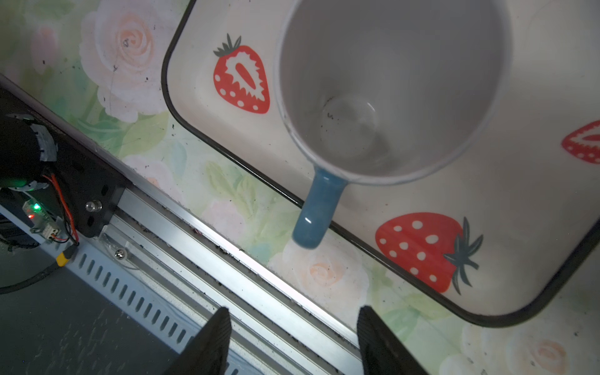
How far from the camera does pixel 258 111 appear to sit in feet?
0.61

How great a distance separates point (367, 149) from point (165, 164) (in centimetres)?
18.9

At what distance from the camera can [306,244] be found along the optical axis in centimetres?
10.4

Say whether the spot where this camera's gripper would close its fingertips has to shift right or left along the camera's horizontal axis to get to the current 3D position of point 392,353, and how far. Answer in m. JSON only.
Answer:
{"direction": "right", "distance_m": 0.032}

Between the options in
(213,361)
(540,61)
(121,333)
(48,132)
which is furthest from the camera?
(121,333)

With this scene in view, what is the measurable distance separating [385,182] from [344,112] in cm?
11.4

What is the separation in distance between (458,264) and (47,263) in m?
0.41

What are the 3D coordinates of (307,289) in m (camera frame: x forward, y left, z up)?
(0.199, -0.013, -0.081)

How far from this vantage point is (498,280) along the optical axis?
0.17 m

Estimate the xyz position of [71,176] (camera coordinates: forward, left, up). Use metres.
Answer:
(0.210, 0.222, 0.021)

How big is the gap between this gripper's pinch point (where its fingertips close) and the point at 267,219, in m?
0.11

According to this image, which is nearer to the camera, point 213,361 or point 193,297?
point 213,361

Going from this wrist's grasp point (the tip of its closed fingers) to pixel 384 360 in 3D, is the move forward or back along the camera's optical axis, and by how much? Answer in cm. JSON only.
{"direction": "back", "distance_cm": 2.7}

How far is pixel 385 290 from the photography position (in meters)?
0.19

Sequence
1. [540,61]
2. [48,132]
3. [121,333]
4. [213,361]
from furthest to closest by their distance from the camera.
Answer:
[121,333] > [48,132] > [540,61] > [213,361]

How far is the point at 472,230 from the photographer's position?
173 mm

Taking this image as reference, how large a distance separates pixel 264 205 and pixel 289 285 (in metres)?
0.07

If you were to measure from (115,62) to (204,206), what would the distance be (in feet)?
0.51

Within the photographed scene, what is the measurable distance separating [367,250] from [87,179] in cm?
27.2

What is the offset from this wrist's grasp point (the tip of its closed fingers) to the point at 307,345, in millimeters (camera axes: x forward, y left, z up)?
(111, -14, -84)

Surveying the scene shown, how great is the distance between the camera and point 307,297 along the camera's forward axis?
7.89 inches

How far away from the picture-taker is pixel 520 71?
16.0 centimetres

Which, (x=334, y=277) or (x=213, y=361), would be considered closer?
(x=213, y=361)

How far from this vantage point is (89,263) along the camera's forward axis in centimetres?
22.6

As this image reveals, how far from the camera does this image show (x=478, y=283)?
0.18 meters

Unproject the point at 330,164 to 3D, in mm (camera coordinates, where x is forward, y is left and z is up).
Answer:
(80, -14, 12)
